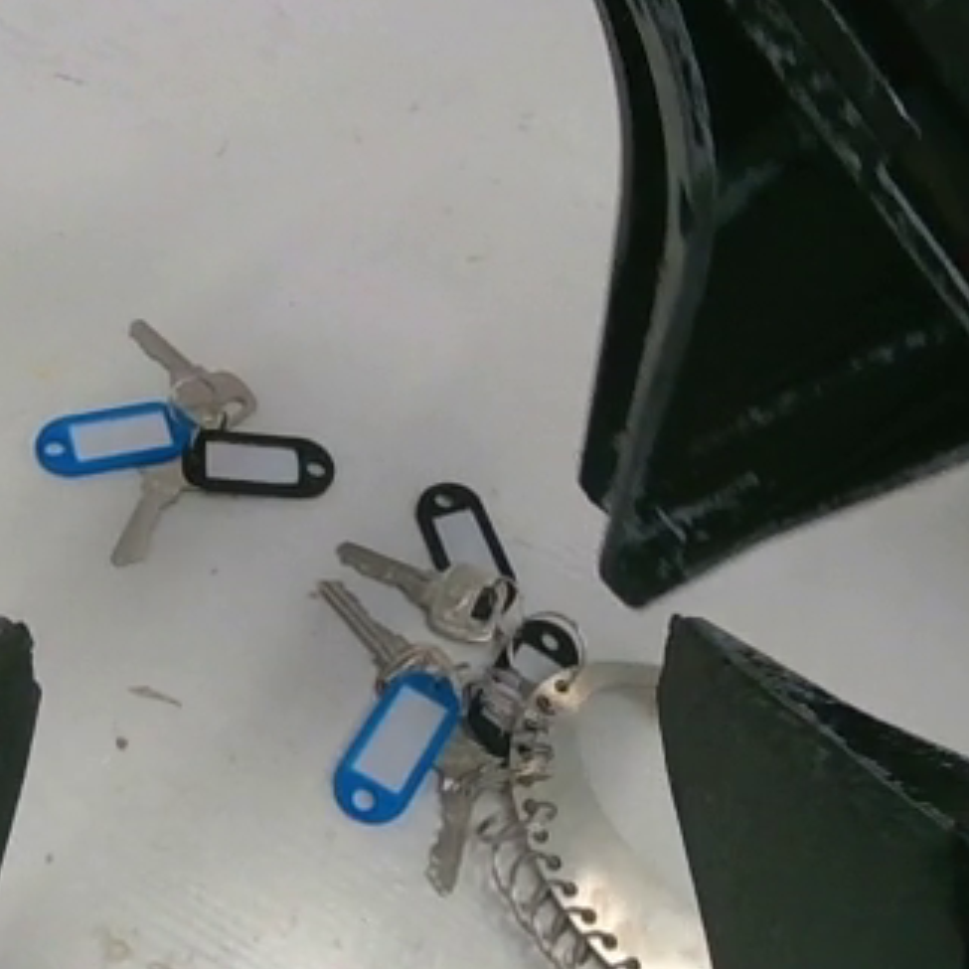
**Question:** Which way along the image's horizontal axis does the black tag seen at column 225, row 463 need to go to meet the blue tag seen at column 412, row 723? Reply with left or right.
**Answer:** Right

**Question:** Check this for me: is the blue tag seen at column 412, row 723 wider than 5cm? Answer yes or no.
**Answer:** No

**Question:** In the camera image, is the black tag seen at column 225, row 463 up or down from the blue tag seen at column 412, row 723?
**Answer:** Up

